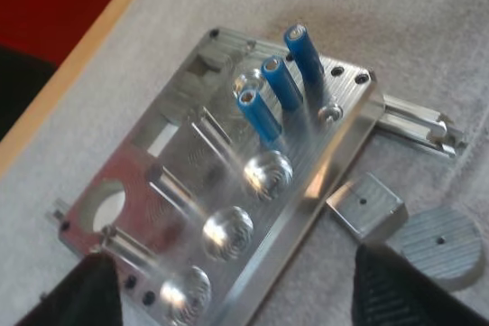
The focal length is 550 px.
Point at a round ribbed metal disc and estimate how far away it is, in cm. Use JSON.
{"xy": [441, 244], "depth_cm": 36.0}
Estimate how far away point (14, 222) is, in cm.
59.6
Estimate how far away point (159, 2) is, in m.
0.702
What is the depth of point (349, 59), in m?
0.511
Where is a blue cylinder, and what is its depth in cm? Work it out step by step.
Pixel: (251, 104)
Endpoints: (249, 121), (268, 109)
Apparent size = √((268 - 249)² + (121 - 109)²) = 22 px
Real size ≈ 1.7 cm
Depth = focal length × real size / apparent size = 550 × 1.7 / 22 = 42.5 cm
